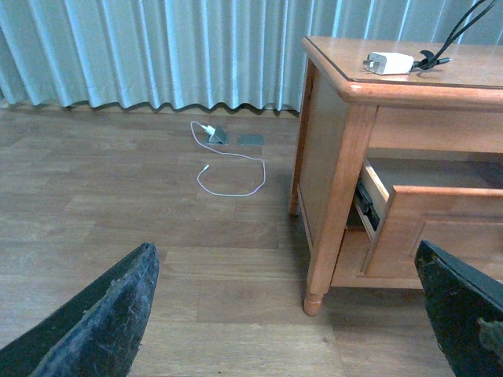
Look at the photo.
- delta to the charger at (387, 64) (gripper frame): 16.6 centimetres right, 1.3 centimetres up, 35.1 centimetres forward
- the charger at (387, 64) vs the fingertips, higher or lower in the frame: higher
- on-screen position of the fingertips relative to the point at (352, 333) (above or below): above
